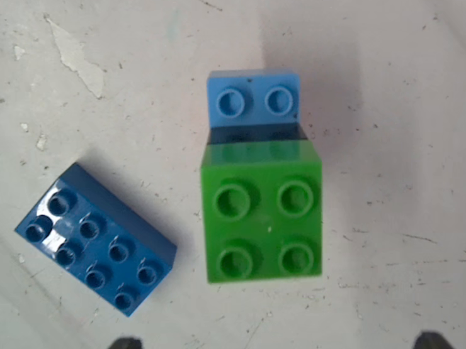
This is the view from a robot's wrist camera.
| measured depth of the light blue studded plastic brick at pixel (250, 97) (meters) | 0.14 |
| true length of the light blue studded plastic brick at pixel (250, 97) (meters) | 0.03 |
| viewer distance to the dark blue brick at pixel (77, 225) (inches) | 7 |
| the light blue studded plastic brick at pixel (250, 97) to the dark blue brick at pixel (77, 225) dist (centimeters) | 10 |
